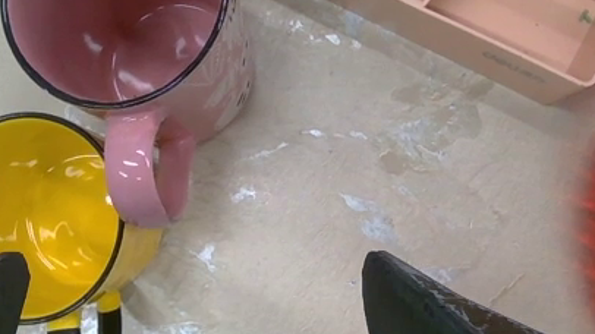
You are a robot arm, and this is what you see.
To make the yellow mug at (19, 186)'s bounding box enclose the pink mug at (123, 18) as well, do you extend it on the left or right side? Return JSON.

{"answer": "right"}

A graduated filter darkens the photo progressively toward its bottom edge. Which of the pink mug at (123, 18) or the yellow mug at (19, 186) gets darkened more? Return JSON.

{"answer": "the yellow mug"}

For a person facing the camera, which one is on their left, the pink mug at (123, 18) or the yellow mug at (19, 186)? Return JSON.

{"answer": "the pink mug"}

